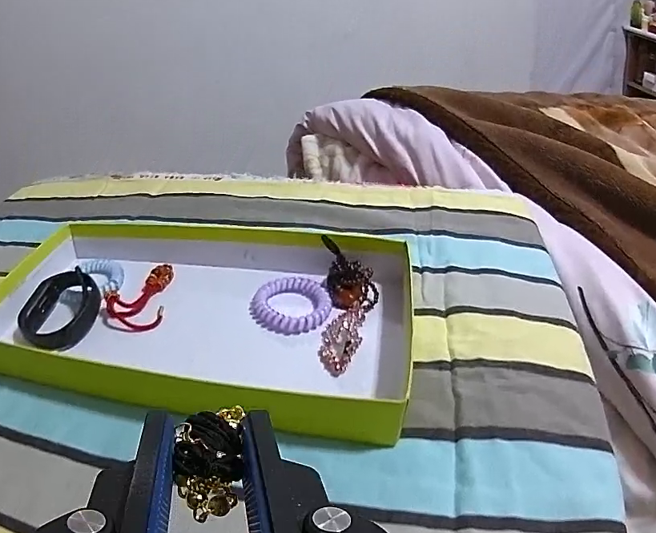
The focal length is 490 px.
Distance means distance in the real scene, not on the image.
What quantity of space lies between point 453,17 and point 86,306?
1585 mm

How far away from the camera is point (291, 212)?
44.8cm

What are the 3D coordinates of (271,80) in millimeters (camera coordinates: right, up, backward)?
(-142, 543, -1367)

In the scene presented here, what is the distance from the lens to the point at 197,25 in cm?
120.6

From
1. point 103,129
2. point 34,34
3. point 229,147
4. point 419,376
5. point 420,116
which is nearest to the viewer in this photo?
point 419,376

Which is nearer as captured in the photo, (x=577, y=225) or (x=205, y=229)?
(x=205, y=229)

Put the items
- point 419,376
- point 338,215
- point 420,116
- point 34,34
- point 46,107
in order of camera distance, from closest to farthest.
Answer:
point 419,376 → point 338,215 → point 420,116 → point 34,34 → point 46,107

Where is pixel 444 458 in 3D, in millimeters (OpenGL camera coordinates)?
(63, -94, -232)

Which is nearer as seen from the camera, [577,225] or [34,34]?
[577,225]

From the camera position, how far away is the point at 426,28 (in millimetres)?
1463

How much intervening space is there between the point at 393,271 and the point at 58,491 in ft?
0.84

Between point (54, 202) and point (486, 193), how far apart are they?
18.32 inches

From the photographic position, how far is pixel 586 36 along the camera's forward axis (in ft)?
5.67

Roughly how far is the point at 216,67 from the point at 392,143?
2.714ft

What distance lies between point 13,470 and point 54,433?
0.03 m

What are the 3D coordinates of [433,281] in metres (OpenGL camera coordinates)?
(0.079, -0.010, -0.360)

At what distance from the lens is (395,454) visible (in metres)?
0.23

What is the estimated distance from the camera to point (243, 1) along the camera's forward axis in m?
1.22

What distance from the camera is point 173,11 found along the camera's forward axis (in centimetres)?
116.3

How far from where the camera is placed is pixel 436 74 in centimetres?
156.0

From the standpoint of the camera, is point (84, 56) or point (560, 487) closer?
point (560, 487)

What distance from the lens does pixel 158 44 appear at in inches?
46.89

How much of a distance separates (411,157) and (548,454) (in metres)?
0.48
